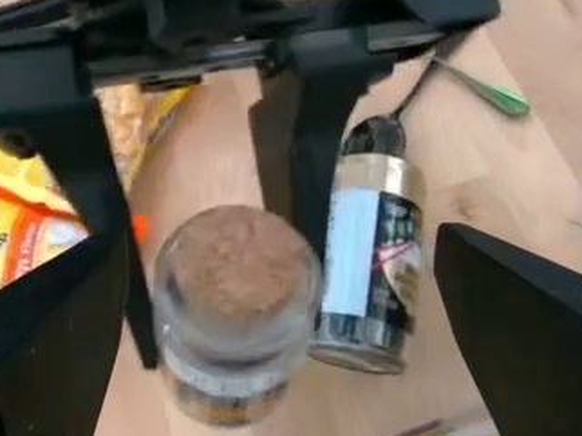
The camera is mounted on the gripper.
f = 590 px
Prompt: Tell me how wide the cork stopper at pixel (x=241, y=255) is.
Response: About 30 millimeters

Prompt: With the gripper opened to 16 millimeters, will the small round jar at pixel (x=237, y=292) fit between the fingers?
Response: No

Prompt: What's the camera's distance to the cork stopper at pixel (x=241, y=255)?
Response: About 134 millimeters

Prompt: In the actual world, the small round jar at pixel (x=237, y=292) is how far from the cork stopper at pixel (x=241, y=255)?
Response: About 9 millimeters

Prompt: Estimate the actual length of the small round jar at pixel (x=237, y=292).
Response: About 53 millimeters

